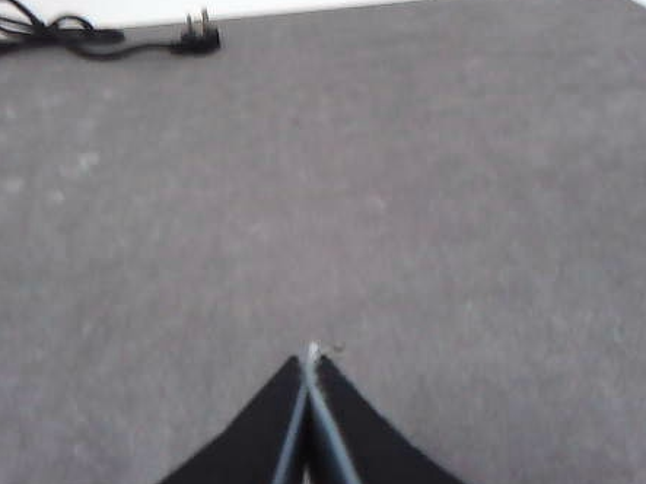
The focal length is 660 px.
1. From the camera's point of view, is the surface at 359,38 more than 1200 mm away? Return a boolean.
false
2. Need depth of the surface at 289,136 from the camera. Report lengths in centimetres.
47.1 cm
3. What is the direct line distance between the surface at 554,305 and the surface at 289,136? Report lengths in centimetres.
23.3 cm
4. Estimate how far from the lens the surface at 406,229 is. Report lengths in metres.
0.369 m
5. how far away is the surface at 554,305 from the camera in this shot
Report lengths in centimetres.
31.3 cm
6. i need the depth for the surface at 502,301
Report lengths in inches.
12.5 in
